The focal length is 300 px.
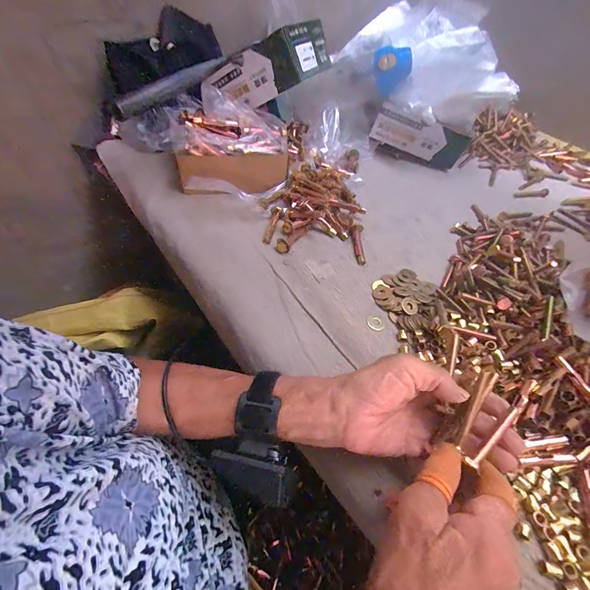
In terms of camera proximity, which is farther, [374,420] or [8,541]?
[374,420]

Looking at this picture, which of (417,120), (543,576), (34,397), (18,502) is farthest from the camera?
(417,120)

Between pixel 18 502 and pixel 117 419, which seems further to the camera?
pixel 117 419

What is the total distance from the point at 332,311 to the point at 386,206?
23.9cm

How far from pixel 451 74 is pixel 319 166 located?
237mm

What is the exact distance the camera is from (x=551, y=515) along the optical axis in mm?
240

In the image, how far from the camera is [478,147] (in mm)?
598

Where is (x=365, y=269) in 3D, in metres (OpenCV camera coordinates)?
(0.092, -0.033, 0.397)

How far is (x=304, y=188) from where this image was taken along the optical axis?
43.7cm

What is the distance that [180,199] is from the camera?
443 mm

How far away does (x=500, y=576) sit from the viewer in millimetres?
166

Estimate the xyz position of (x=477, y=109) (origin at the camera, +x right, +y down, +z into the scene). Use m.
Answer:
(0.287, -0.292, 0.479)

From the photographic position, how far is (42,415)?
0.17 m

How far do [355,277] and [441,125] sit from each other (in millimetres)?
321

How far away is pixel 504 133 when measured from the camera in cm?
61.2

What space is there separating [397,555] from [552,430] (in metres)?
0.19

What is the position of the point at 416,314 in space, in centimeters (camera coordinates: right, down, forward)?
(14.0, 2.3, 35.0)

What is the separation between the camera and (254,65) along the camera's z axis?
411 millimetres

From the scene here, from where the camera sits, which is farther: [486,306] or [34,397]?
[486,306]

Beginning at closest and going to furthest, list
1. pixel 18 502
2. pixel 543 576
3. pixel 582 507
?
pixel 18 502 → pixel 543 576 → pixel 582 507

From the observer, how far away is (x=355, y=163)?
0.53 meters

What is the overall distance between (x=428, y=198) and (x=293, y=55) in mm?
295

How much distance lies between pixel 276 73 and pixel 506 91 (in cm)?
35.6
